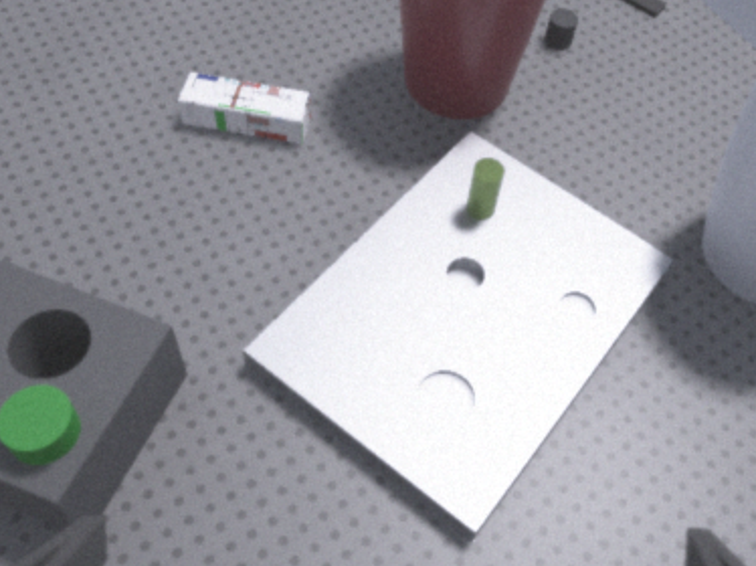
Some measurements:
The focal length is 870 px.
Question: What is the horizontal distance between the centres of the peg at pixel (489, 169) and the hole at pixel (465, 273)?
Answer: Approximately 3.9 centimeters

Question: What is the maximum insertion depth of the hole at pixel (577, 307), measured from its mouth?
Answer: Approximately 0.4 centimeters

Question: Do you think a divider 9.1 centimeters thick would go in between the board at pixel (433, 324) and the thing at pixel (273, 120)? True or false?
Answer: False

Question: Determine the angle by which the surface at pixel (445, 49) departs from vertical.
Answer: Approximately 7°

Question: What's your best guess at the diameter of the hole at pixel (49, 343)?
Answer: Approximately 2.9 centimeters

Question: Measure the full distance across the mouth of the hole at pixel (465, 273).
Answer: Approximately 1.8 centimeters

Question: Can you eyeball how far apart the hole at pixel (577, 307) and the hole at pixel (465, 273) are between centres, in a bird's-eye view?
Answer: Approximately 5.3 centimeters

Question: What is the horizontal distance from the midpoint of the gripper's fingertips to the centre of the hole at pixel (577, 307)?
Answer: Approximately 18.1 centimeters

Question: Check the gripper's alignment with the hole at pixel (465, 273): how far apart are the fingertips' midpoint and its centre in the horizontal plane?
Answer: Approximately 17.7 centimeters

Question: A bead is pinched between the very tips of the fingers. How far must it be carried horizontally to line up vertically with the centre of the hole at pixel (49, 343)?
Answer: Approximately 16.8 centimeters

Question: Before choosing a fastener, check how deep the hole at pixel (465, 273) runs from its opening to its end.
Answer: Approximately 1.0 centimeters

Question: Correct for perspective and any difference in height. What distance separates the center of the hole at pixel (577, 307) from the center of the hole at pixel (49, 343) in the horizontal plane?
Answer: Approximately 21.6 centimeters

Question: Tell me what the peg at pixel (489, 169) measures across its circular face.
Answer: Approximately 1.5 centimeters

